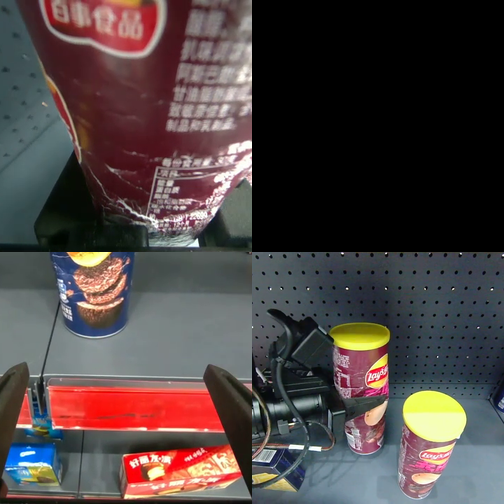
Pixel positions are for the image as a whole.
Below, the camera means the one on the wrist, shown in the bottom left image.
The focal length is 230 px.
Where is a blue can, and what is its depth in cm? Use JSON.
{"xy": [91, 294], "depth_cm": 19.0}
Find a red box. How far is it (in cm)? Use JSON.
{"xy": [180, 469], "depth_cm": 44.5}
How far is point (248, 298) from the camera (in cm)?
26.1
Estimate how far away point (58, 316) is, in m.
0.246
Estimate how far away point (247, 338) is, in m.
0.220
